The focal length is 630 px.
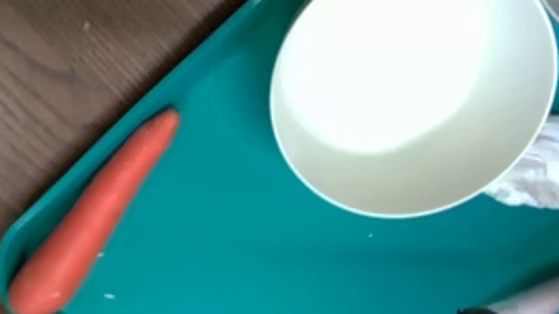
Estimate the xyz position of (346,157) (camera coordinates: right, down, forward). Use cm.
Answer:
(3.1, 0.0, 31.9)

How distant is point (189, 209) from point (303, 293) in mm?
86

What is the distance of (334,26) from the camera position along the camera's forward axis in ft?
0.977

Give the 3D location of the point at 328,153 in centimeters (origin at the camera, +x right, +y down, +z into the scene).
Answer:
(2.2, -0.2, 31.3)

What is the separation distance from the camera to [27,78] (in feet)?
0.956

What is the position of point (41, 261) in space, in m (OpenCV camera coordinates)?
(-0.120, 0.053, 0.305)

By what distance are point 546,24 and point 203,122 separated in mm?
154

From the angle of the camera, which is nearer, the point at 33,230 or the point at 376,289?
the point at 33,230

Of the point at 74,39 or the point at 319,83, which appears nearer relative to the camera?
the point at 74,39

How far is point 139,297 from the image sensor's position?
0.354 metres

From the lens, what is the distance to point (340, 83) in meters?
0.312

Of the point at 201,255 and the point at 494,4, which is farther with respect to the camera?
the point at 201,255

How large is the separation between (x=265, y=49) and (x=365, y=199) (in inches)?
3.32

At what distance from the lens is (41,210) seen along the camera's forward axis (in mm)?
304

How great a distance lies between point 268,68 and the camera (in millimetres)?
310

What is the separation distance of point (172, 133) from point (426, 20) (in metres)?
0.129

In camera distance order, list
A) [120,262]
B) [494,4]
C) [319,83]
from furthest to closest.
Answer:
[120,262], [319,83], [494,4]

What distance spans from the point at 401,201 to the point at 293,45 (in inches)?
3.46

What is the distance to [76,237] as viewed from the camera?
30.4 centimetres

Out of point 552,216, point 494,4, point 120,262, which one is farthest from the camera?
point 552,216

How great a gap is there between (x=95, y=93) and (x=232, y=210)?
97 millimetres

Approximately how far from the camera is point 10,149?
0.305 meters

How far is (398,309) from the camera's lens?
0.388 metres
